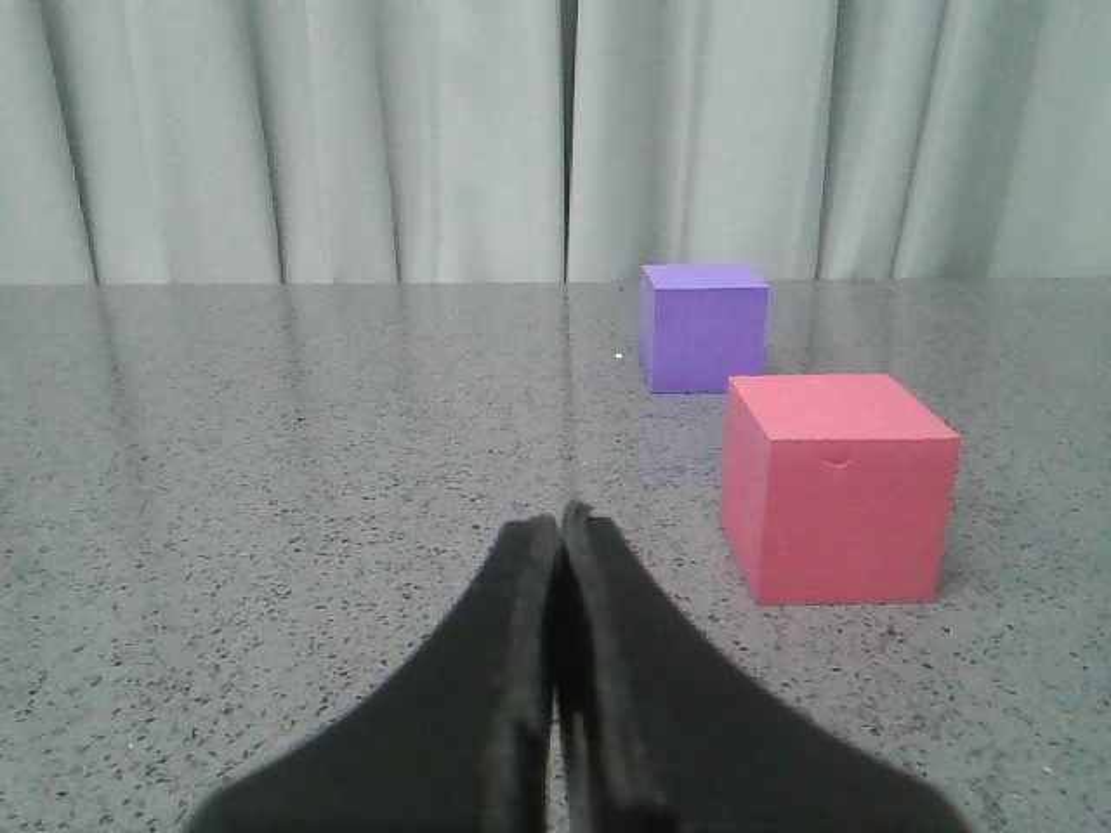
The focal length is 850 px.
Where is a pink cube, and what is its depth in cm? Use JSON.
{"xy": [839, 464], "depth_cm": 26.6}
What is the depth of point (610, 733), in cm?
7.1
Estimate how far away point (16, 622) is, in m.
0.280
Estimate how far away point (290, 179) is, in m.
0.695
